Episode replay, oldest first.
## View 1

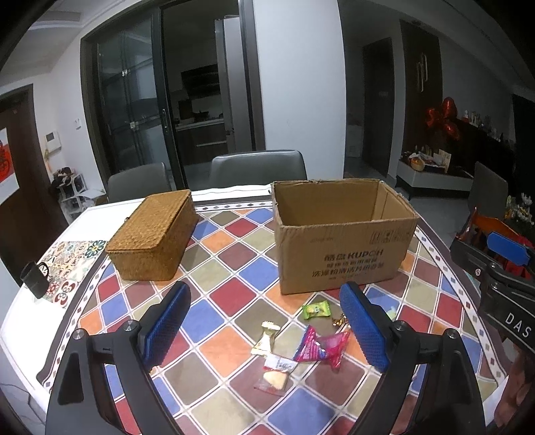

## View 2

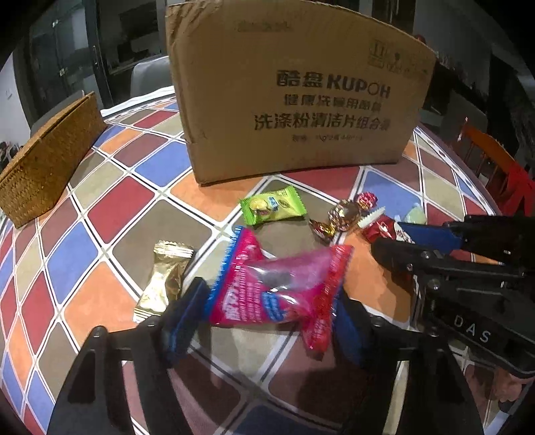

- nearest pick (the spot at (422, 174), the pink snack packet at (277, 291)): pink snack packet at (277, 291)
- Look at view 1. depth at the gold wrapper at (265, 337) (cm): 27.5
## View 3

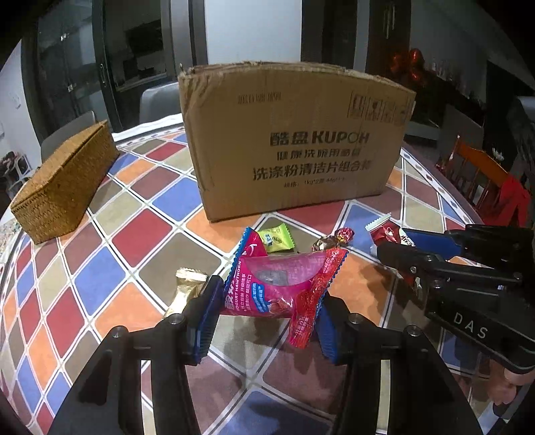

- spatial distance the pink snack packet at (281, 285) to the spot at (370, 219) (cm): 17.4
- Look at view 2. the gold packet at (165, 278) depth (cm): 11.2
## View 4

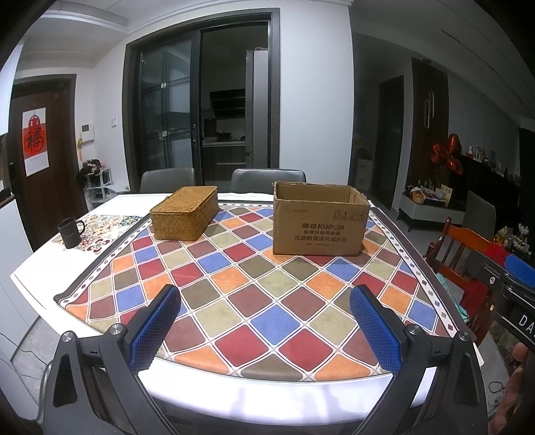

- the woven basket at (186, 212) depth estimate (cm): 53.7
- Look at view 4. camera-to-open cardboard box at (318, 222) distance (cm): 46.5
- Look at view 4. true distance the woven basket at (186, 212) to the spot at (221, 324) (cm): 32.9
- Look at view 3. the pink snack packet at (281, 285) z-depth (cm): 9.8
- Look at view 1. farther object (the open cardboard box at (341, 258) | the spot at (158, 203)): spot at (158, 203)
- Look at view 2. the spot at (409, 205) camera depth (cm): 16.5
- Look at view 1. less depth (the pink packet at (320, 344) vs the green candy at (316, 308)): pink packet
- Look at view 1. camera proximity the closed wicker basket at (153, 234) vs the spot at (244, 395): spot at (244, 395)
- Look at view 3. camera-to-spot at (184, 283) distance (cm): 16.5
